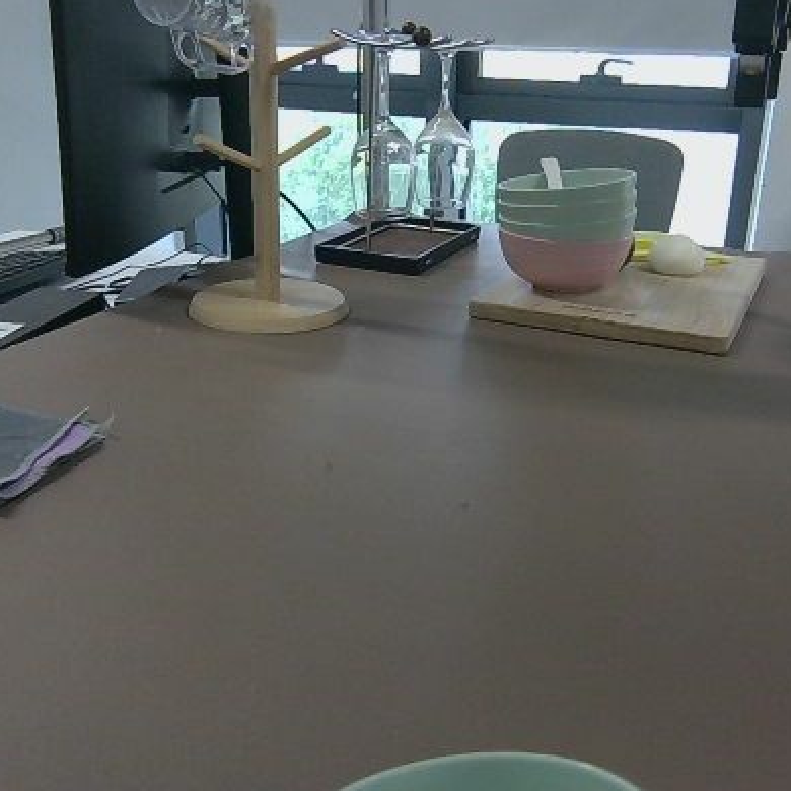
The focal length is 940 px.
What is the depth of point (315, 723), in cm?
37.0
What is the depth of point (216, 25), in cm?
73.9
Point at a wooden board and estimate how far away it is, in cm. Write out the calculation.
Location: (660, 309)
Edges: (471, 305), (747, 305)
Apparent size = 747 - 471 = 276 px
Actual size ~ 26.1 cm
Depth = focal length * actual size / apparent size = 940 * 26.1 / 276 = 88.9 cm
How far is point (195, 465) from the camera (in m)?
0.584
